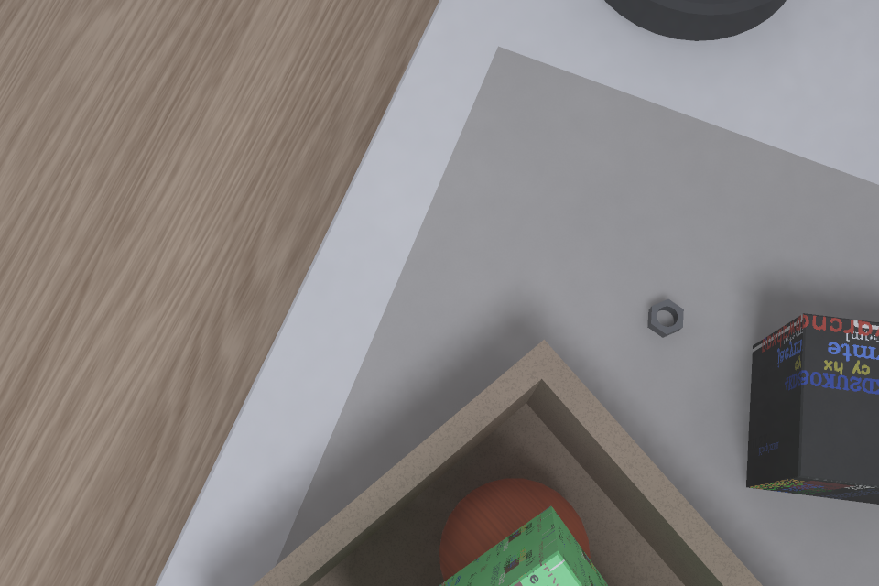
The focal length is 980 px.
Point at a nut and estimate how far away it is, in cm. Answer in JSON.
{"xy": [671, 309], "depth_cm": 49.6}
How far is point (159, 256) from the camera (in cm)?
129.7
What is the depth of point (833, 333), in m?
0.425
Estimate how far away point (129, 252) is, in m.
1.298
